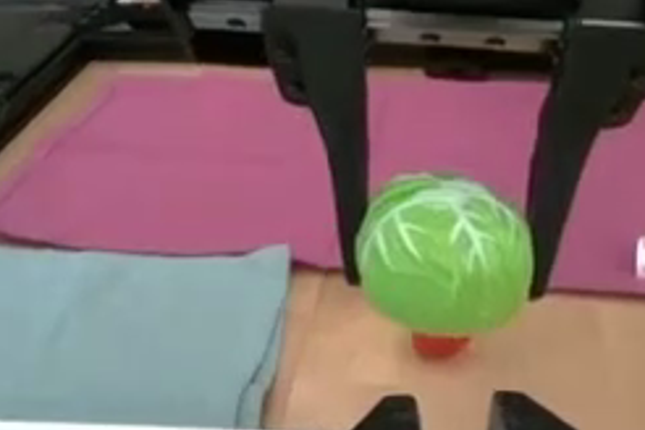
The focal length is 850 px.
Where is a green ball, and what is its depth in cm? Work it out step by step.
Pixel: (441, 234)
Endpoints: (357, 255), (530, 255)
Size in the image = 530 − 357 = 173 px
True size ≈ 4.7 cm
Distance = focal length × true size ÷ size in the image = 850 × 4.7 ÷ 173 = 23.1 cm
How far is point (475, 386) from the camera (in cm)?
37.9
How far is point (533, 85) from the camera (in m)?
0.632
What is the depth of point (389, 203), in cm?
23.4
